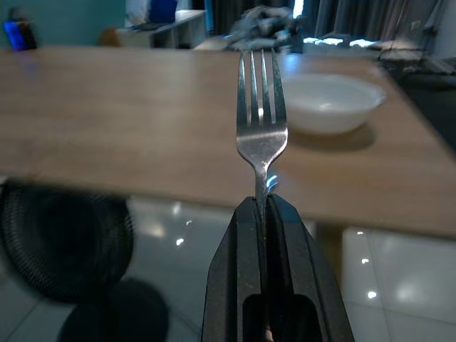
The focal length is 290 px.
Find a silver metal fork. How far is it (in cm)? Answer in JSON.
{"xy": [261, 139], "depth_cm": 12.8}
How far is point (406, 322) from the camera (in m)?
0.84
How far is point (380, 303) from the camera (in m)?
0.89
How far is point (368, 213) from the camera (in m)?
0.30
